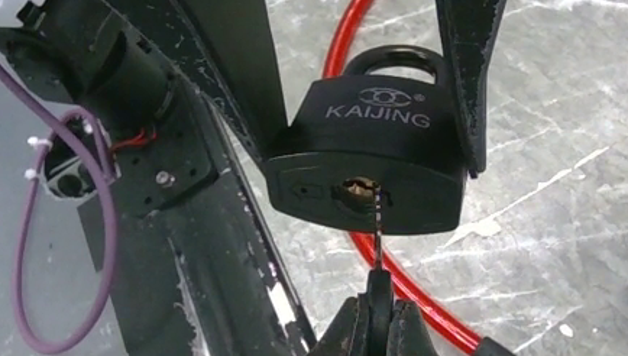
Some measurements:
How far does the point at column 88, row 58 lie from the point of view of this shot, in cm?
44.0 cm
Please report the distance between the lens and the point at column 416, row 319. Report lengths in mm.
122 mm
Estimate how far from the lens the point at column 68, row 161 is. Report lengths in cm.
54.5 cm
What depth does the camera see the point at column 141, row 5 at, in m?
0.147 m
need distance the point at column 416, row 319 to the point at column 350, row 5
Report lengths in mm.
412 mm
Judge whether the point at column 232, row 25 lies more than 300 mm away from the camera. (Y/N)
N
